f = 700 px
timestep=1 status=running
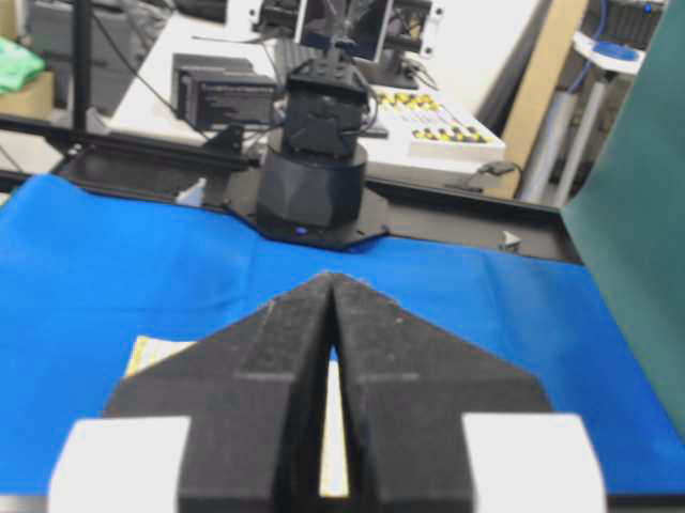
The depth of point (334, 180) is 28.7 inches.
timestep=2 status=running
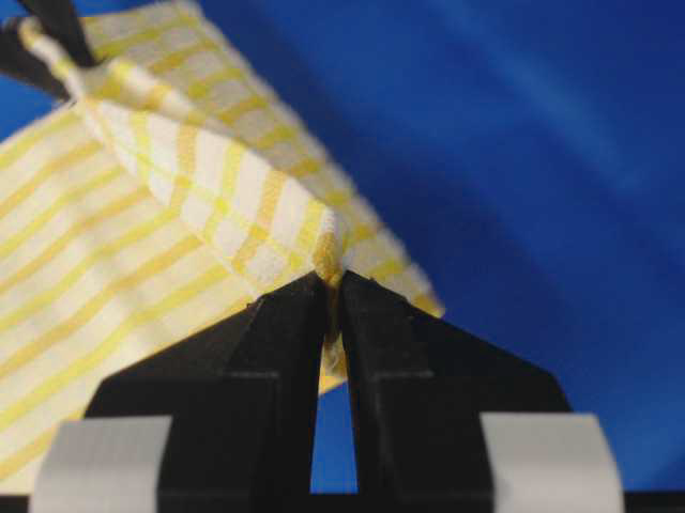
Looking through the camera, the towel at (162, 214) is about 9.5 inches away.
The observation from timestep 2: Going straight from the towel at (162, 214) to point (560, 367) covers 5.5 inches.
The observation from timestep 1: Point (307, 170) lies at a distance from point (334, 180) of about 1.2 inches.
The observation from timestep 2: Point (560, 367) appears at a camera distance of 8.2 inches.
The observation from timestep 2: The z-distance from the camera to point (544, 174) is 8.9 inches.
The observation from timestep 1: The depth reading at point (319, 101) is 26.5 inches.
